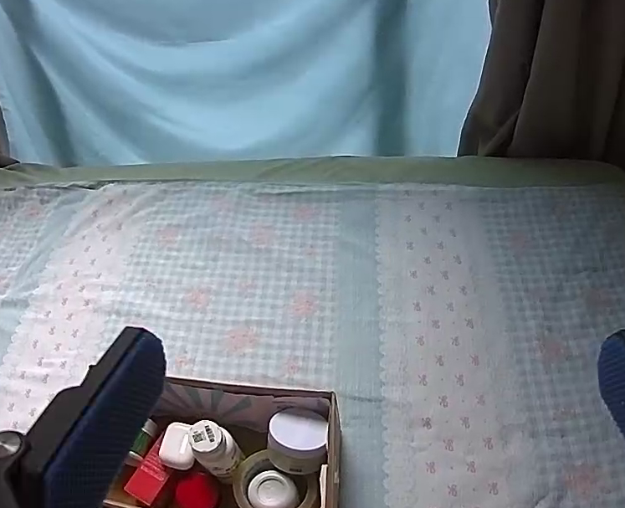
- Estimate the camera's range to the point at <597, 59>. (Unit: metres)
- roughly 0.783 metres
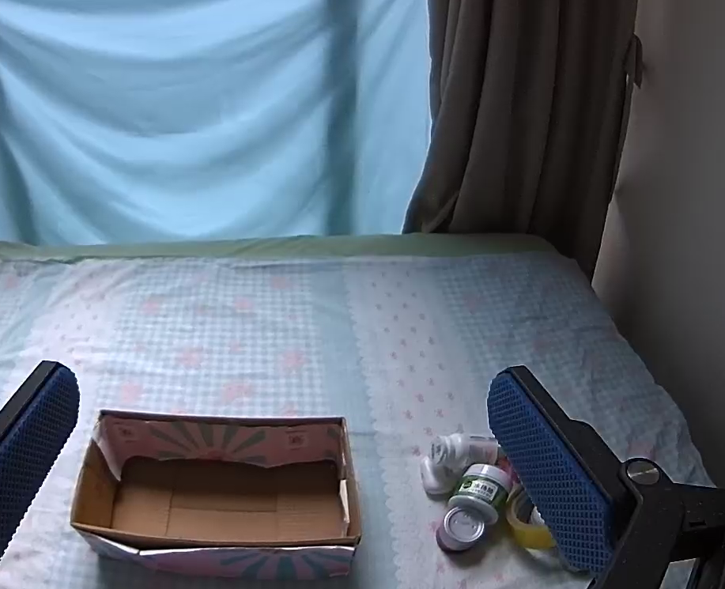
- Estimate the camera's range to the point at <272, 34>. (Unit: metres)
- roughly 0.969 metres
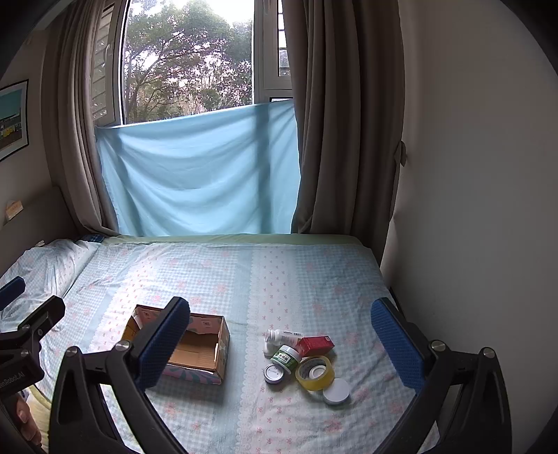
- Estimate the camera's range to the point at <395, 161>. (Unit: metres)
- roughly 0.785 metres
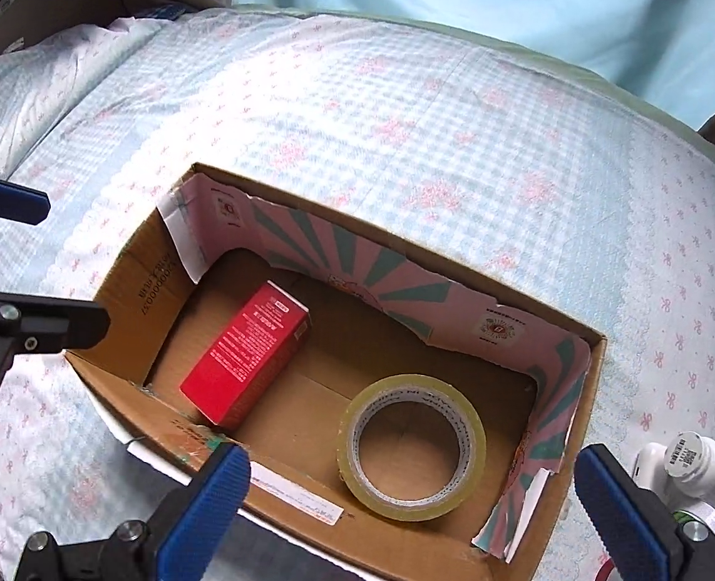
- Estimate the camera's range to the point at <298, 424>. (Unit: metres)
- roughly 0.272 metres
